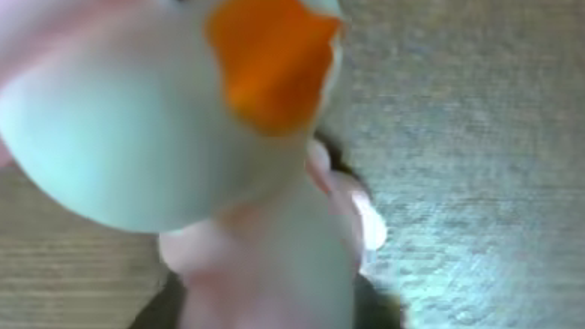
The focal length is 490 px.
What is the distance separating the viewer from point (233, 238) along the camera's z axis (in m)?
0.09

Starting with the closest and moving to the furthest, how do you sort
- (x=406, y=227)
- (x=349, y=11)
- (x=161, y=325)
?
(x=161, y=325) → (x=349, y=11) → (x=406, y=227)

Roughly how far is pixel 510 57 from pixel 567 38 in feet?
0.04

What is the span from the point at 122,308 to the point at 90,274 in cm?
1.3

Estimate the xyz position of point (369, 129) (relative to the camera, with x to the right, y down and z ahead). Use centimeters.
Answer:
(1.7, -0.8, 11.2)

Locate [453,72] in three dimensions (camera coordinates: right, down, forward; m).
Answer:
(0.035, -0.020, 0.109)

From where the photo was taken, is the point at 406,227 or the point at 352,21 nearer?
the point at 352,21

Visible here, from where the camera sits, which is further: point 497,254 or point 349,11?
point 497,254

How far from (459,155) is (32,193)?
3.95 inches

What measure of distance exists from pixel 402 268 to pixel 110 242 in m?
0.07

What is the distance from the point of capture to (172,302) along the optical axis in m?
0.08

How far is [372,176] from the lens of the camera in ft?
0.38

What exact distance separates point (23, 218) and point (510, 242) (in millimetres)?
119

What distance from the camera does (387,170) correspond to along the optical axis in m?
0.12

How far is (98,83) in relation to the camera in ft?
0.25

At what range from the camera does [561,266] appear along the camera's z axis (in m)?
0.13

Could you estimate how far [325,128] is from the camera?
11.1 centimetres

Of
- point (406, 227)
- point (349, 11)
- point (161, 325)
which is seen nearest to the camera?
point (161, 325)

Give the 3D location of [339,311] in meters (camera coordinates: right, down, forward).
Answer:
(0.008, 0.025, 0.085)

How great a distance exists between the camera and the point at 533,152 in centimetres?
11.8

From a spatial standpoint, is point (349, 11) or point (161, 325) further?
point (349, 11)

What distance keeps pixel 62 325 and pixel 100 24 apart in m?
0.09

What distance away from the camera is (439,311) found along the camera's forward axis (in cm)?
13.3
